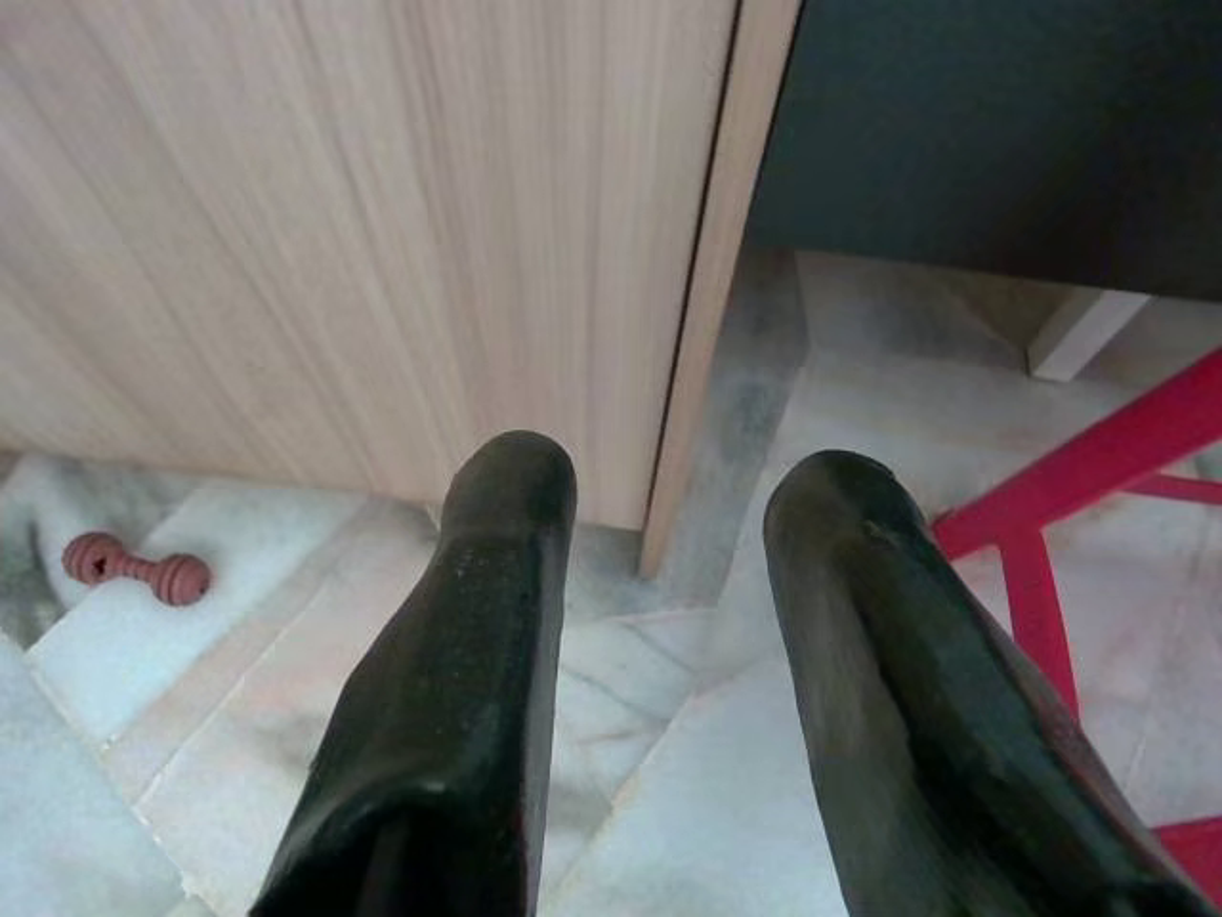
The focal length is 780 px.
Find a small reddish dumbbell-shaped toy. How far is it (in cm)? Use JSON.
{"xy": [96, 558], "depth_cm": 59.3}
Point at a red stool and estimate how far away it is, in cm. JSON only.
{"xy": [1173, 421], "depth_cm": 42.4}
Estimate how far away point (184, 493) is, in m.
0.648
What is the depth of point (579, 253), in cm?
31.3
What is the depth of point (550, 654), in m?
0.074
